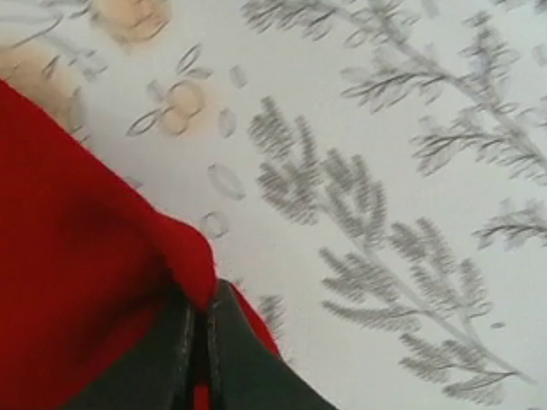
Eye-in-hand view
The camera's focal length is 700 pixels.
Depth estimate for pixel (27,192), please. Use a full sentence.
The z-distance from the camera to pixel (27,192) is 0.148 m.
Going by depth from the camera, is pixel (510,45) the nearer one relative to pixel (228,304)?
nope
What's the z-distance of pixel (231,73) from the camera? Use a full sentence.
From where the picture was taken, pixel (231,73) is about 0.177 m away.
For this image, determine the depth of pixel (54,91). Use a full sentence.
The camera is separated from pixel (54,91) by 0.163 m.
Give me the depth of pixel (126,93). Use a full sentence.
Looking through the camera, pixel (126,93) is about 0.168 m away.
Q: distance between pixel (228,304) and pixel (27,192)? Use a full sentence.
Going straight from pixel (228,304) to pixel (27,192) covers 0.054 m.
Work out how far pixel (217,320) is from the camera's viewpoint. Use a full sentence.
Pixel (217,320) has a depth from the camera of 0.116 m.
